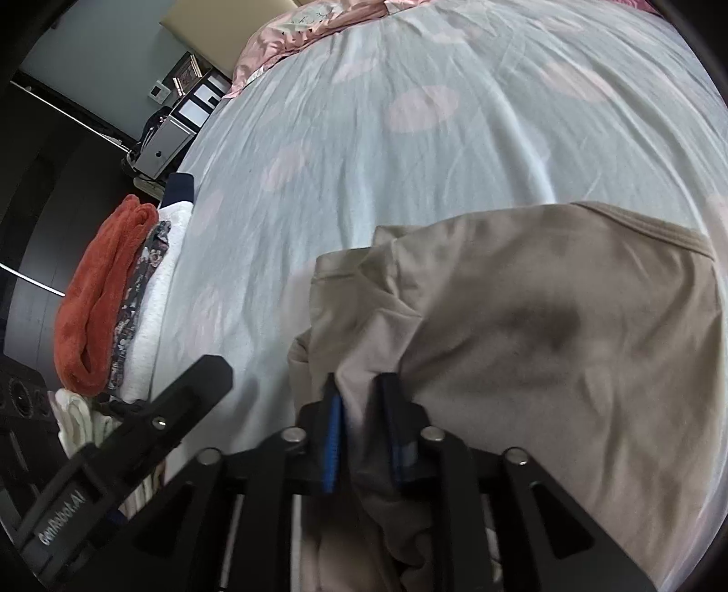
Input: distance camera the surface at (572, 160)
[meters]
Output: Roughly 0.114 meters from the viewpoint.
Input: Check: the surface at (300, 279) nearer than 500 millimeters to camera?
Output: yes
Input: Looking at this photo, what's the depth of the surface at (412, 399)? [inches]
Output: Its depth is about 4.2 inches.
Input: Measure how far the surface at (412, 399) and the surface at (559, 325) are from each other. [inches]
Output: Looks like 2.5 inches.
